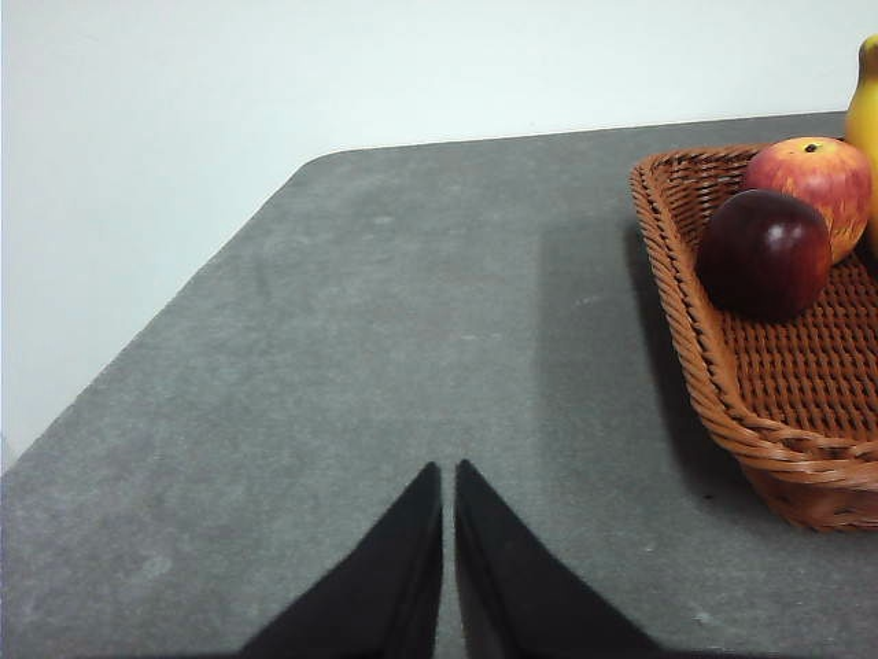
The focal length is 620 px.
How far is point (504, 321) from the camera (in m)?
0.385
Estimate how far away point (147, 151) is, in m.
0.754
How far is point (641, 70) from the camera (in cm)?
65.5
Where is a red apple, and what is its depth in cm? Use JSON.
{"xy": [763, 264], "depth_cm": 31.0}
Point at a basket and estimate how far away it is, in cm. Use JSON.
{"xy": [782, 391], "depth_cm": 28.8}
